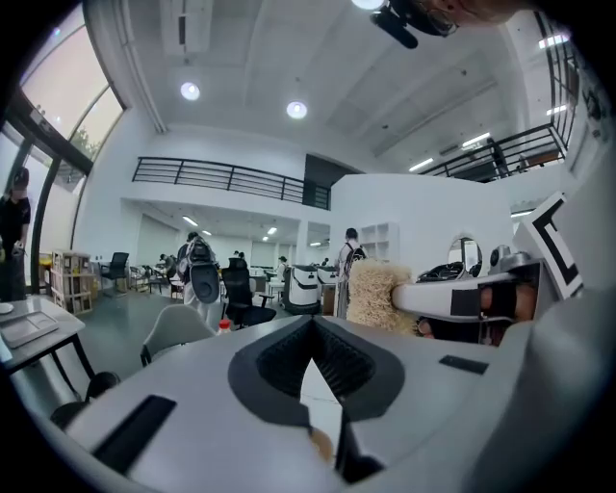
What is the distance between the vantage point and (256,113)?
3138mm

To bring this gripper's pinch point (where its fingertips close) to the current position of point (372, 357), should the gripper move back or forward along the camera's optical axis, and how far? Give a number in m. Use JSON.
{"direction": "back", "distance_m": 0.060}

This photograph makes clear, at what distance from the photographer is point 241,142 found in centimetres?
354.1

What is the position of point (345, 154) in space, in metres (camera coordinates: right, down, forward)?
(1.253, -3.289, 4.710)

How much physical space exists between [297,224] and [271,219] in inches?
31.13

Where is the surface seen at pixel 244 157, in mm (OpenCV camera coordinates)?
(-1851, -2488, 3558)

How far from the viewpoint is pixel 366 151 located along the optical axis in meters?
5.133

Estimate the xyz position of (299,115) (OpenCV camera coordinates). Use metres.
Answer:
(-0.282, -3.463, 3.106)

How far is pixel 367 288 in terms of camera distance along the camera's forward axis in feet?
0.443

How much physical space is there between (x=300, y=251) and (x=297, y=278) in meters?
1.110

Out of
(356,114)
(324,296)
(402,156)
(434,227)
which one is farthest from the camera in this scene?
(402,156)

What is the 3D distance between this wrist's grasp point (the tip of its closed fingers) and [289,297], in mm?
3086

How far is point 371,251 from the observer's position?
2.626 metres

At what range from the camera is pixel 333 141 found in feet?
14.833

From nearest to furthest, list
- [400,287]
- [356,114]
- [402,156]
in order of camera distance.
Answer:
[400,287] → [356,114] → [402,156]

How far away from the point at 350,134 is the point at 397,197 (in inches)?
141.46

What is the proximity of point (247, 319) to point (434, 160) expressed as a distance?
303.64 inches

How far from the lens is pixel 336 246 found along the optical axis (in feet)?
12.508

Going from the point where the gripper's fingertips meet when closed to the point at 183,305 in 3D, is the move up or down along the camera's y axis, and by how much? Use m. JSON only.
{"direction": "down", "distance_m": 0.357}

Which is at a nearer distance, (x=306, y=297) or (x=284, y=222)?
(x=306, y=297)

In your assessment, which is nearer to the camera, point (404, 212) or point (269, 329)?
point (269, 329)

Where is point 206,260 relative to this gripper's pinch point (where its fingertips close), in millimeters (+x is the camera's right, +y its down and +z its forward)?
(-1175, 119, 1322)

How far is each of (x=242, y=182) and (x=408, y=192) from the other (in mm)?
3814

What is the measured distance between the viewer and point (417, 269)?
6.158 ft

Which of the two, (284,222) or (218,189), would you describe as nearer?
(218,189)

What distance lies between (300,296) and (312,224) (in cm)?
219.1

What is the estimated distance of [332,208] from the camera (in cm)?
434.7
